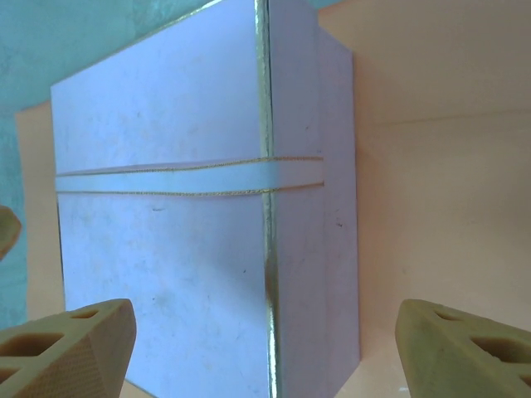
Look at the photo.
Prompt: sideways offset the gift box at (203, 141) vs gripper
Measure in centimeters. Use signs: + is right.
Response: -2.1

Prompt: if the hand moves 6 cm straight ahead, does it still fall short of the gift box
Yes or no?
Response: no

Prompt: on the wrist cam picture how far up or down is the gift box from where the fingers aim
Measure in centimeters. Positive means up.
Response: 4.0

